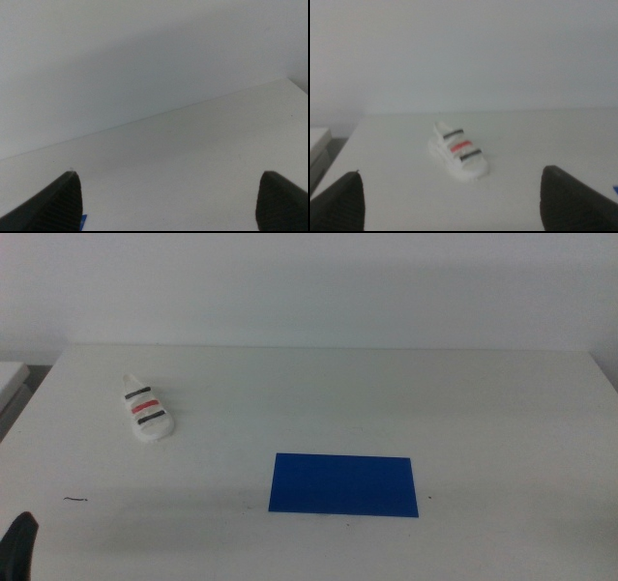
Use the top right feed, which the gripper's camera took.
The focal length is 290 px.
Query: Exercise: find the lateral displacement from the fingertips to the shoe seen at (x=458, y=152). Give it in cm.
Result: Probably 2.0 centimeters to the right.
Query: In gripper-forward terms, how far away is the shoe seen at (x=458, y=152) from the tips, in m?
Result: 0.284 meters from the fingertips.
